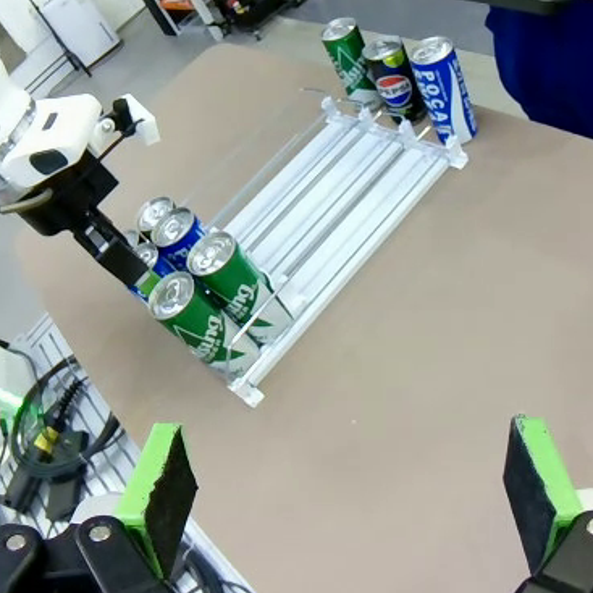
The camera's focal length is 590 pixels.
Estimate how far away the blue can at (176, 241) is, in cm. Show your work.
Actual size ≈ 5.1 cm
Edges: (162, 256), (198, 221)
Apparent size = √((198 − 162)² + (256 − 221)²) = 50 px
Depth = focal length × actual size / apparent size = 590 × 5.1 / 50 = 60.2 cm
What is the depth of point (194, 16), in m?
3.526
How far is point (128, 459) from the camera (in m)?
0.779
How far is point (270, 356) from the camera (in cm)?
60.5
